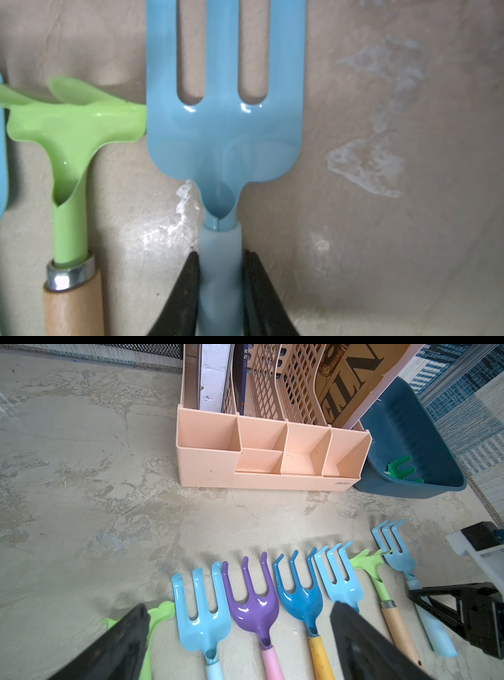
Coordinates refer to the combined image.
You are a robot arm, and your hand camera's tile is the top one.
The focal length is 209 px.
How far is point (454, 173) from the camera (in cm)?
8.4
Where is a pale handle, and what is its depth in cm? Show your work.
Pixel: (219, 291)
Endpoints: (200, 278), (241, 278)
Span in the image = 241 − 200 = 41 px
Physical span ≈ 1.6 cm
Distance = focal length × physical span / span in the image = 209 × 1.6 / 41 = 8.2 cm
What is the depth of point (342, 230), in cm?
9.3
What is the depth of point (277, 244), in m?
0.098
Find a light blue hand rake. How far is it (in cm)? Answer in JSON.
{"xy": [224, 134], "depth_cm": 8.8}
